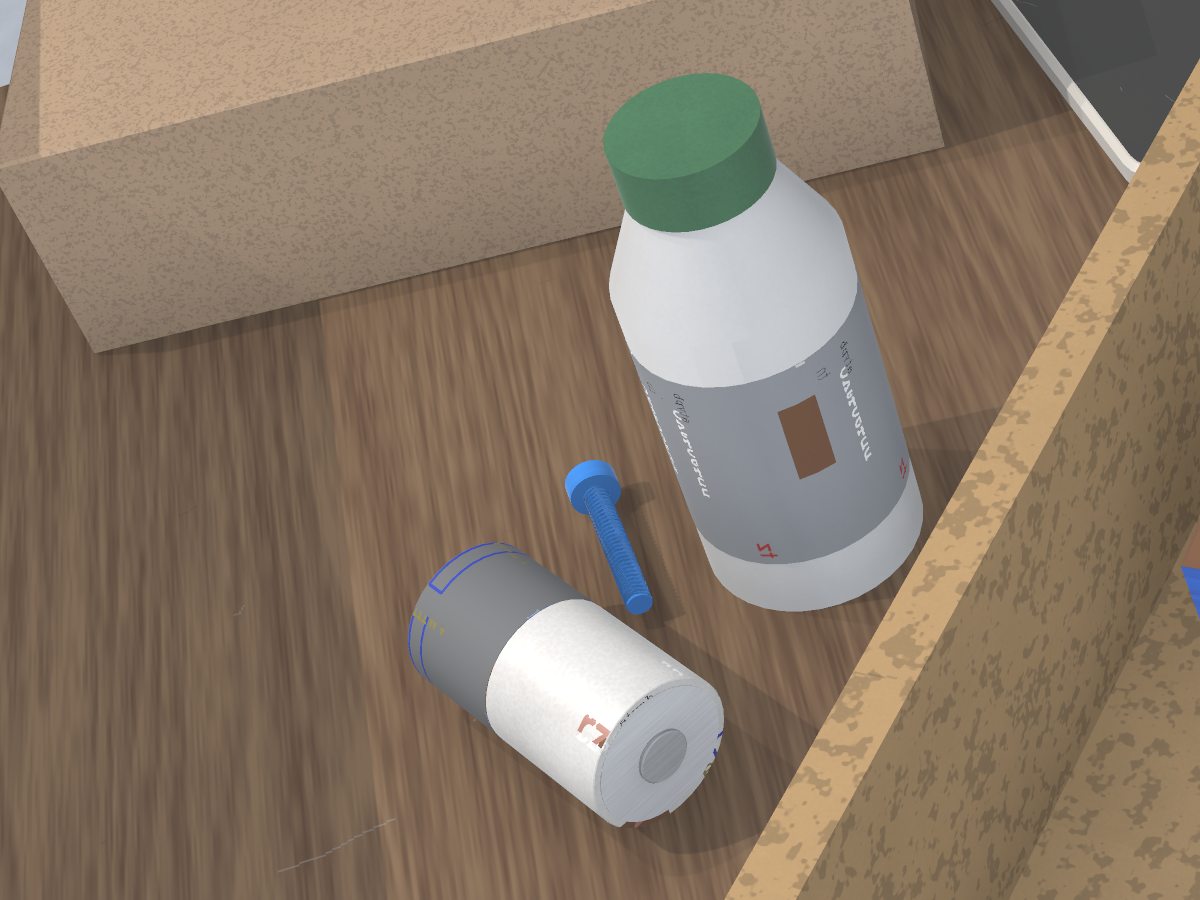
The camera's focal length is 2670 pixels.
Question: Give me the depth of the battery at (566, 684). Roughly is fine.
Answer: 51 cm.

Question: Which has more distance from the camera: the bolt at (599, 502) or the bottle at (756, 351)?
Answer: The bolt.

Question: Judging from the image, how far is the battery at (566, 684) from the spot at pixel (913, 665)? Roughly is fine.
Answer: 10 cm.

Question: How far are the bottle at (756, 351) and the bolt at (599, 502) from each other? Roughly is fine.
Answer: 9 cm.

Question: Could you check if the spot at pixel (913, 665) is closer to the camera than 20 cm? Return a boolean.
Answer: False

